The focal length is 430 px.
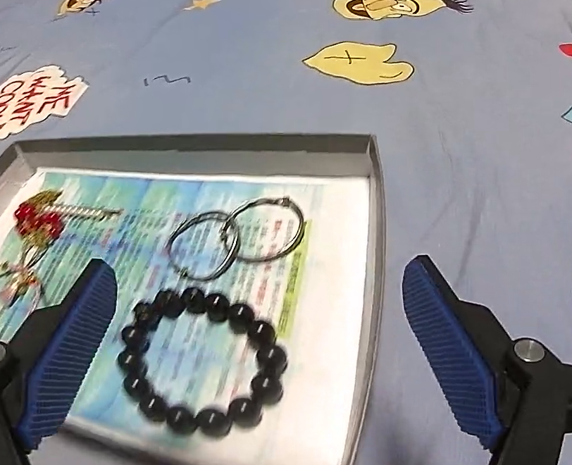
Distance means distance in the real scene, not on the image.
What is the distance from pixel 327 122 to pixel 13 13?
66.6cm

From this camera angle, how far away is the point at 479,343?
0.282ft

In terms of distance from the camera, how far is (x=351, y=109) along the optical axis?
320mm

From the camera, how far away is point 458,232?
236 mm

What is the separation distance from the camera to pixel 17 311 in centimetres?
23.7

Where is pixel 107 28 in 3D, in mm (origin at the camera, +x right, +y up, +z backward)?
(-237, 263, -491)

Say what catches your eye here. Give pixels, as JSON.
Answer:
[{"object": "tray", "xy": [370, 199]}]

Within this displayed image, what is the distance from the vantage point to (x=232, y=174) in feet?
0.944

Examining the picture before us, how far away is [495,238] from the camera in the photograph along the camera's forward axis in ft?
0.755

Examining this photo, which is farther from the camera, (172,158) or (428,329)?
(172,158)

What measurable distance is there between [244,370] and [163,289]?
7.1 centimetres

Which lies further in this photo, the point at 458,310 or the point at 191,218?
the point at 191,218

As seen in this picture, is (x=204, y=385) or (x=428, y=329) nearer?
(x=428, y=329)

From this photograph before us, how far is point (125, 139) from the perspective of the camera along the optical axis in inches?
11.25

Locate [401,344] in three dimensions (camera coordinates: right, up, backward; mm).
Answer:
(56, -56, -202)

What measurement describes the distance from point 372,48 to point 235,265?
0.254 meters

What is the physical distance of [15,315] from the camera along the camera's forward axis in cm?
23.5

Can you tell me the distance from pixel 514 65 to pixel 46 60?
535 mm
